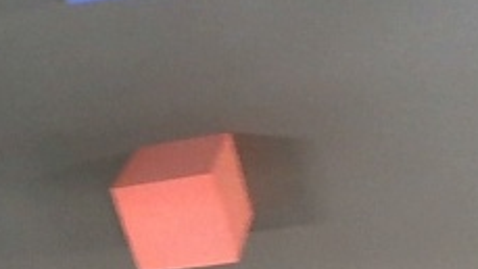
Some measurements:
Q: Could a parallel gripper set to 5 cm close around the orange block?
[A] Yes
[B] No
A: [B] No
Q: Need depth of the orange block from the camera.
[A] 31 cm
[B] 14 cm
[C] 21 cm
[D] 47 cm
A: [D] 47 cm
